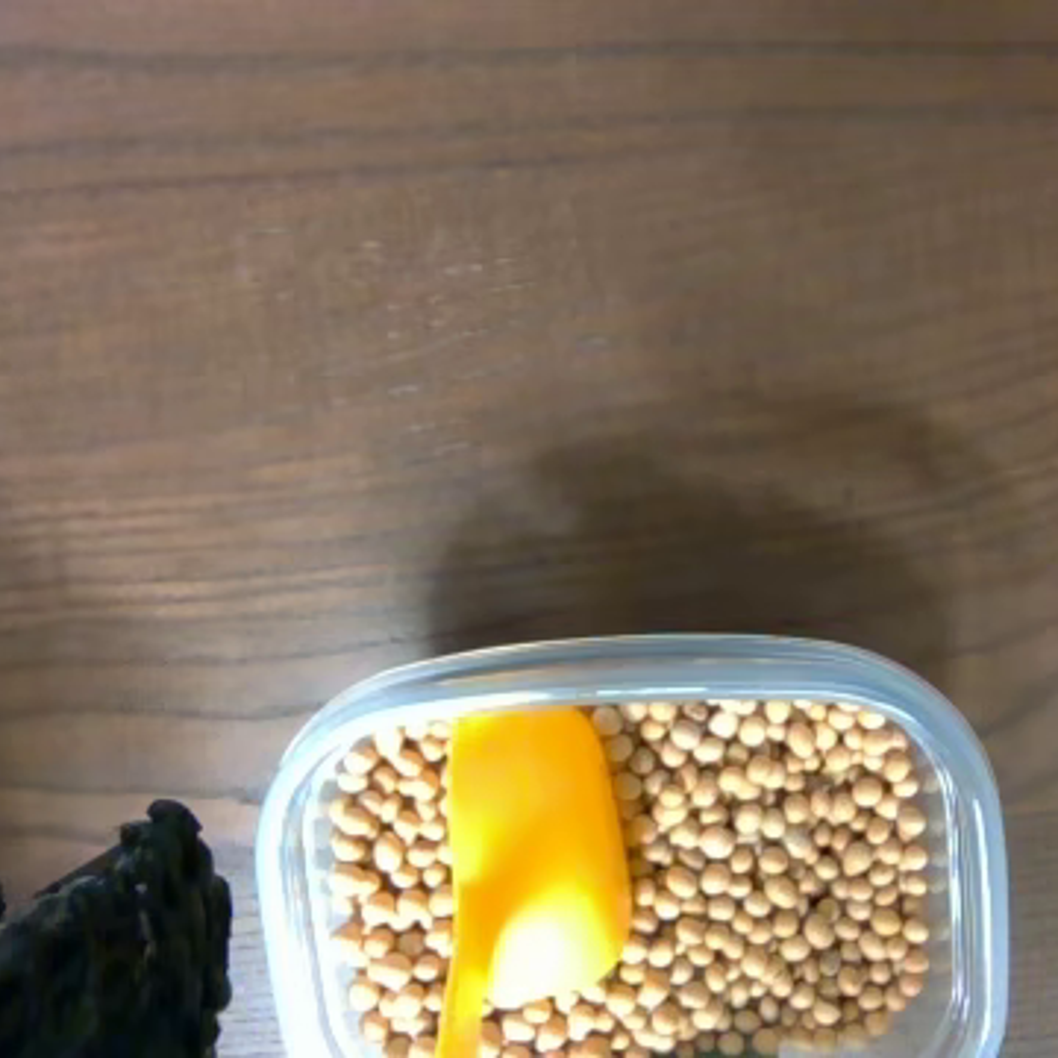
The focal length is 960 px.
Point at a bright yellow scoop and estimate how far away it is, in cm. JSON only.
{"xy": [530, 853], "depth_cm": 19.4}
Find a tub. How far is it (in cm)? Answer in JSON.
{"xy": [965, 794], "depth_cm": 19.9}
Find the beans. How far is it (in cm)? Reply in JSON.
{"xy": [756, 865], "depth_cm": 22.3}
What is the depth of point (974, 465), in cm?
26.0
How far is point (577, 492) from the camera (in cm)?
26.5
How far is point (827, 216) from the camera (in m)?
0.253
